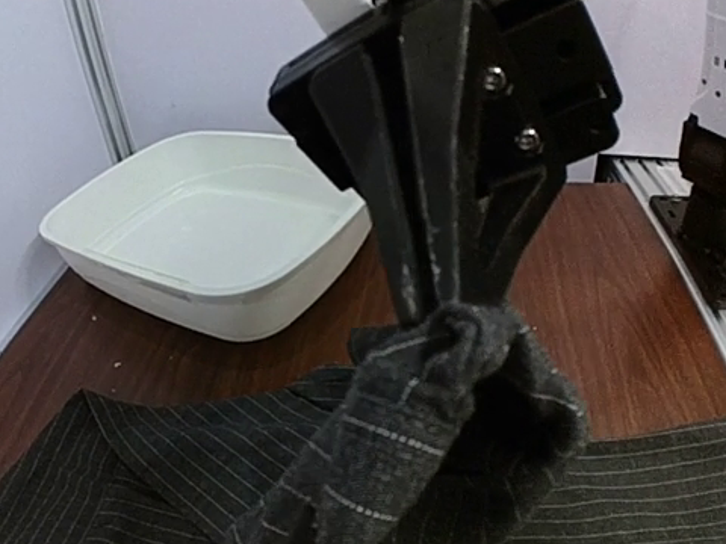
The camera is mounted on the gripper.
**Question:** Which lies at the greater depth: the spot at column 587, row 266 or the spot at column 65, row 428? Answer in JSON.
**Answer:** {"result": "spot at column 587, row 266"}

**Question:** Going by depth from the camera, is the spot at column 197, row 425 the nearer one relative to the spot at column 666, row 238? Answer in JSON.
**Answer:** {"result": true}

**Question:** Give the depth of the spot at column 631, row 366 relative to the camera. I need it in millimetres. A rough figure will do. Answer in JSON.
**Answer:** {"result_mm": 374}

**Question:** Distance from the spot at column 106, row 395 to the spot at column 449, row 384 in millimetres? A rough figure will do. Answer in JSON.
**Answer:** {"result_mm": 406}

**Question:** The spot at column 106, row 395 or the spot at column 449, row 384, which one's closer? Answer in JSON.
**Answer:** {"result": "spot at column 449, row 384"}

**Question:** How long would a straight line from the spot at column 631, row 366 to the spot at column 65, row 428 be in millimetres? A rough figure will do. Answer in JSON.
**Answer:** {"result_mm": 465}

